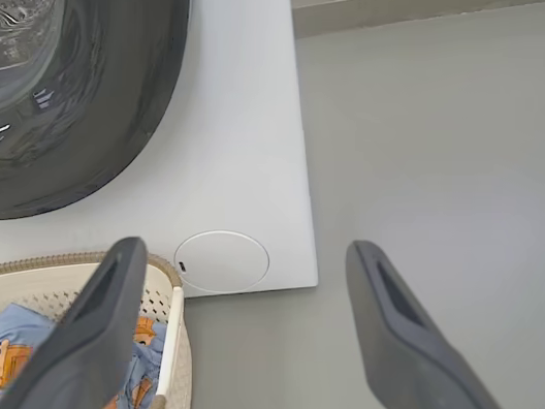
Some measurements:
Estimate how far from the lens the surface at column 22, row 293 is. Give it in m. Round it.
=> It's about 0.54 m away.
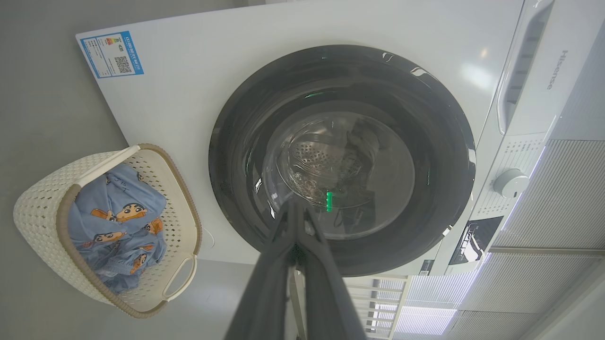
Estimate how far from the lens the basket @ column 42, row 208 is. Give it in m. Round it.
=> It's about 0.29 m away.
